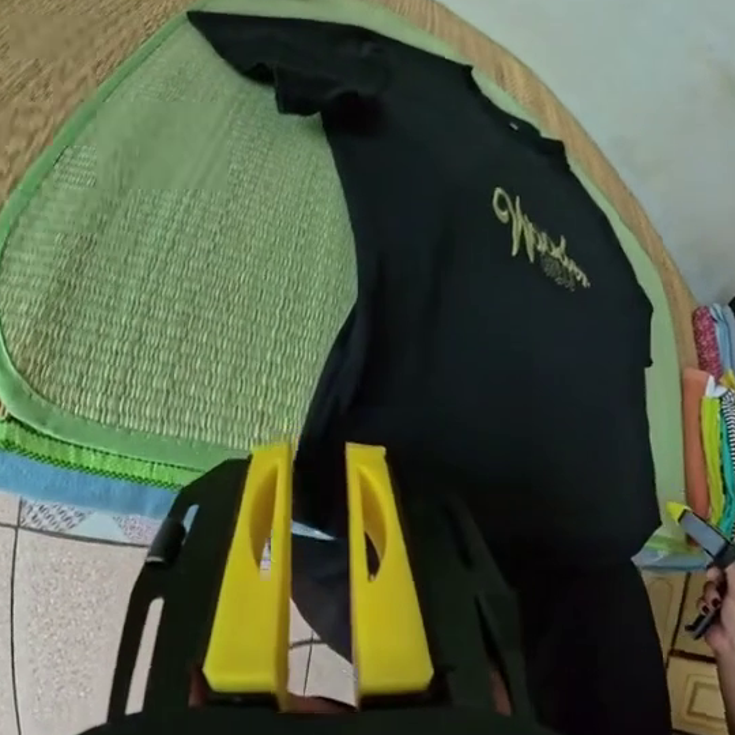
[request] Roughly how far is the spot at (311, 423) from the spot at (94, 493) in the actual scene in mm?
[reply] 130
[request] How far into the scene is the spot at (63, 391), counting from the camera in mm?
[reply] 155
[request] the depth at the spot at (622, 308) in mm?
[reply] 597
